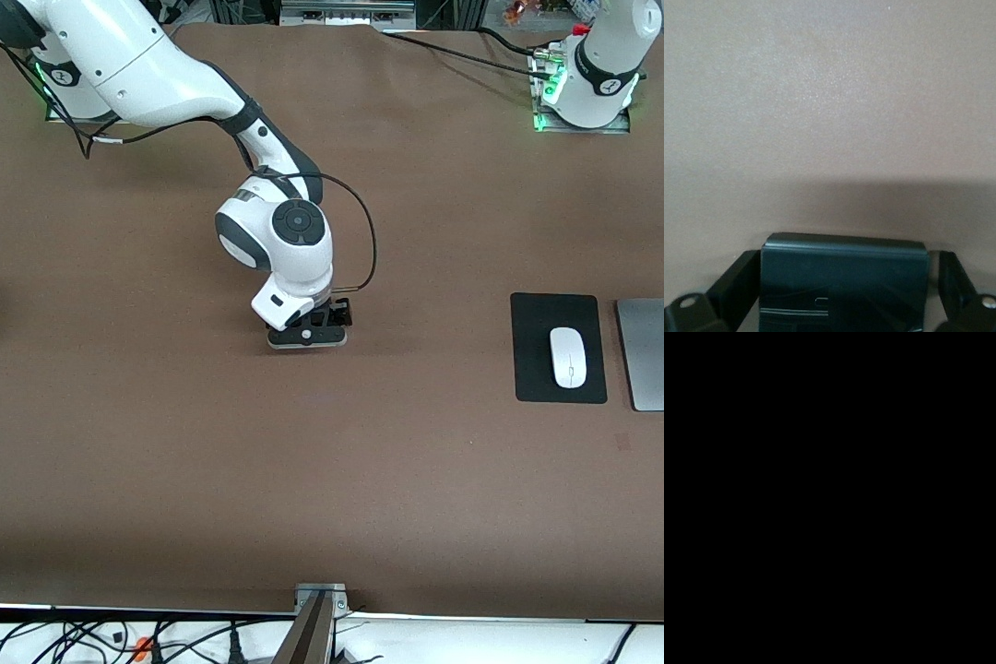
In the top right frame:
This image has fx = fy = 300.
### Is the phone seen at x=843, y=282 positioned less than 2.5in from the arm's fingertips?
Yes.

